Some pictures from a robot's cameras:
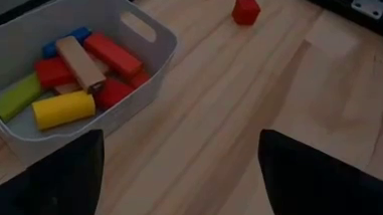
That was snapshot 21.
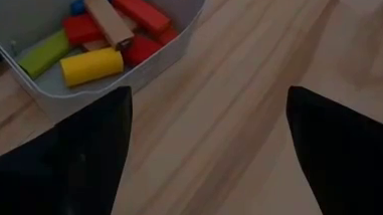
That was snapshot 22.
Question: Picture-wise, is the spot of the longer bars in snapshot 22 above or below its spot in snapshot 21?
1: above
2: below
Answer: 1

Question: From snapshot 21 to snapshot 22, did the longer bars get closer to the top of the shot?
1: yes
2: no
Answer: 1

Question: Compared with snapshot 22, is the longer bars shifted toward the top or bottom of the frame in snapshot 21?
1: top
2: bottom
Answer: 2

